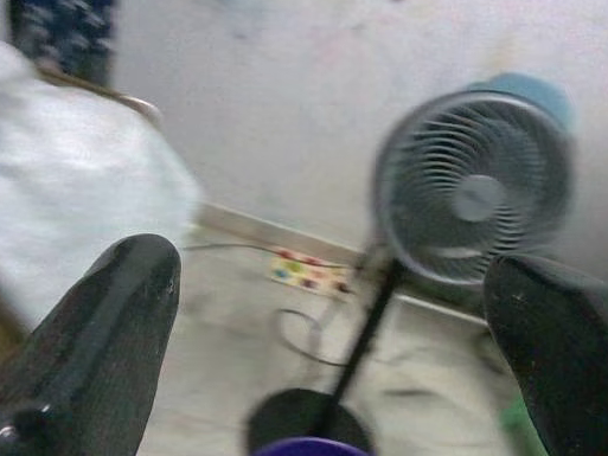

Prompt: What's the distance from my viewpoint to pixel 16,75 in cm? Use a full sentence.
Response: From the lens, pixel 16,75 is about 31.3 cm away.

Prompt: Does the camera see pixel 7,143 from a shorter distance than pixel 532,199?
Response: yep

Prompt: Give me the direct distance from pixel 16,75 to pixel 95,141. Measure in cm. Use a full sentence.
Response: distance from pixel 16,75 to pixel 95,141 is roughly 6.8 cm

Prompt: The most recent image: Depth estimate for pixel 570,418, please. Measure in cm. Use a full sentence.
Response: The distance from the camera to pixel 570,418 is 7.2 cm.

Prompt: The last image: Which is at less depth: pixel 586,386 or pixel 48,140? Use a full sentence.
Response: From the camera's viewpoint, the closer of pixel 586,386 and pixel 48,140 is pixel 586,386.

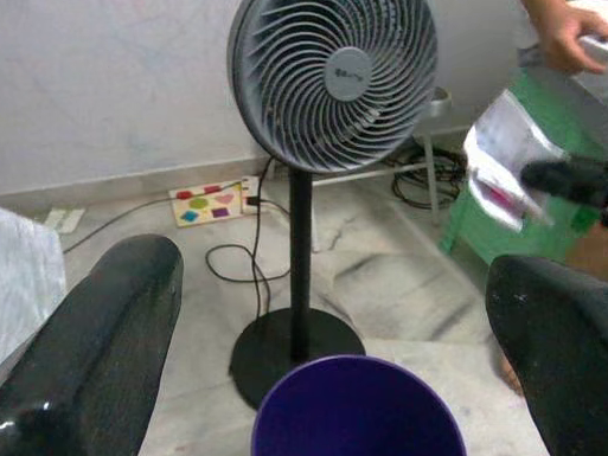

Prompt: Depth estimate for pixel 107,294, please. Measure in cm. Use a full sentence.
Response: The depth of pixel 107,294 is 7.2 cm.

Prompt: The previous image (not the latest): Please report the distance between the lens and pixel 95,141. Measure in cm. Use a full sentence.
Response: The scene depth at pixel 95,141 is 31.0 cm.

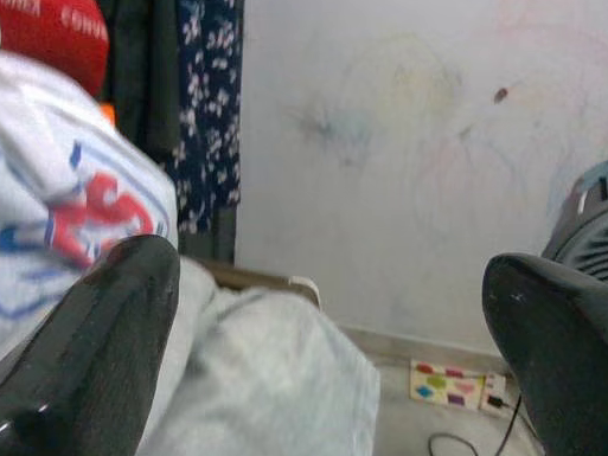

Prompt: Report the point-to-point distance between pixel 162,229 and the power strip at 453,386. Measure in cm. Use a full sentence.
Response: The estimated distance from the power strip at 453,386 to pixel 162,229 is 122.7 cm.

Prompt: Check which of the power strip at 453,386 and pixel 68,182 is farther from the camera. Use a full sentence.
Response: In terms of distance to the camera, between the power strip at 453,386 and pixel 68,182 the larger belongs to the power strip at 453,386.

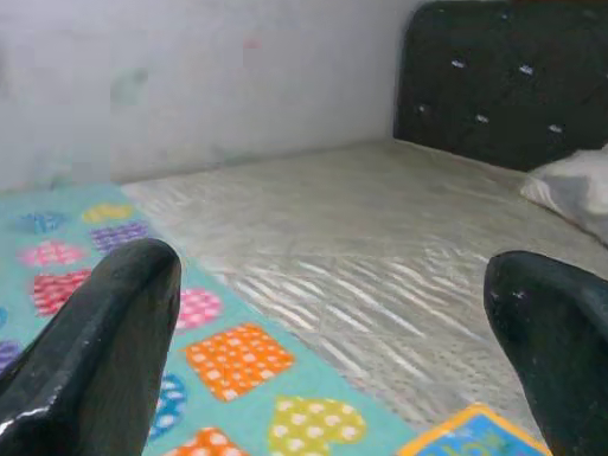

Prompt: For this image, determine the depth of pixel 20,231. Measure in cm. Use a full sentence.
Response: The photo places pixel 20,231 at a depth of 101.5 cm.

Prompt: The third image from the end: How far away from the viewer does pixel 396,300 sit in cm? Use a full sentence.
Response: As far as I can tell, pixel 396,300 is 117.1 cm from the camera.

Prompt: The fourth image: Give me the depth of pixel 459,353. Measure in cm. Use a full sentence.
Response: The depth of pixel 459,353 is 72.1 cm.

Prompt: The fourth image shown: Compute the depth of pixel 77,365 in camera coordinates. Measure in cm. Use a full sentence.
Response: The range from the camera to pixel 77,365 is 6.1 cm.

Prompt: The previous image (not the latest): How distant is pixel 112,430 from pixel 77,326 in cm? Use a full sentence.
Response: Taking depth into account, pixel 77,326 and pixel 112,430 are 1.7 cm apart.

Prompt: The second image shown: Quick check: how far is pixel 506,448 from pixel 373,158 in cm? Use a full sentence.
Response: The distance of pixel 506,448 from pixel 373,158 is about 63.8 cm.

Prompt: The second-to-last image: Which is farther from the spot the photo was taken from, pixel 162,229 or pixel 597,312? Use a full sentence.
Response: Of the two, pixel 162,229 and pixel 597,312, the farther is pixel 162,229.

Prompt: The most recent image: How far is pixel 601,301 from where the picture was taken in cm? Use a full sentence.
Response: The distance from the camera to pixel 601,301 is 7.1 cm.

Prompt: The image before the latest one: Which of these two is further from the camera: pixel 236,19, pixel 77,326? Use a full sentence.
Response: Between pixel 236,19 and pixel 77,326, the one lying at greater depth is pixel 236,19.

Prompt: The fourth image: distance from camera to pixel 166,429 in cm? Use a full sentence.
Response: The estimated depth of pixel 166,429 from the camera is 56.3 cm.

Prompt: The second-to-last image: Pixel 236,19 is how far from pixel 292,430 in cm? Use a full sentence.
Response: The actual distance between pixel 292,430 and pixel 236,19 is close to 110.4 cm.

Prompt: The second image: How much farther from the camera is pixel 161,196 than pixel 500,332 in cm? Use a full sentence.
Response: The additional distance from the camera to pixel 161,196, beyond pixel 500,332, is 133.4 cm.

